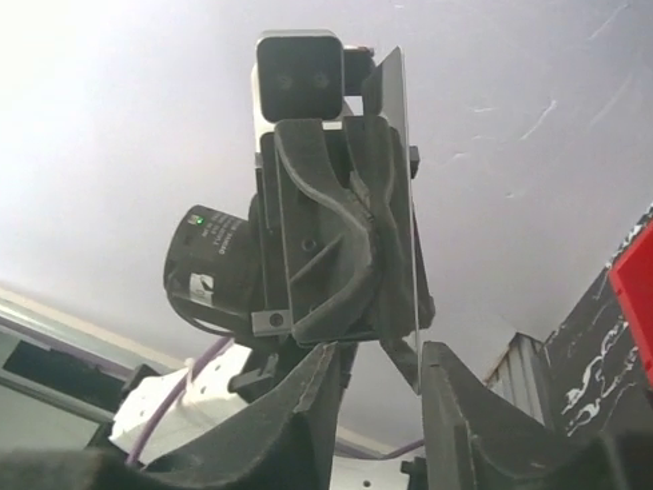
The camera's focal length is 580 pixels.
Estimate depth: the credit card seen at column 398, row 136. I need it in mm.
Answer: 262 mm
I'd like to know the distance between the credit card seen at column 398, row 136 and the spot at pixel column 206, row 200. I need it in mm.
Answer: 533 mm
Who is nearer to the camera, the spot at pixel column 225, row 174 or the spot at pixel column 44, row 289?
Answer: The spot at pixel column 225, row 174
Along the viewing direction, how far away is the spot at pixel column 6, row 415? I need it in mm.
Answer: 2896 mm
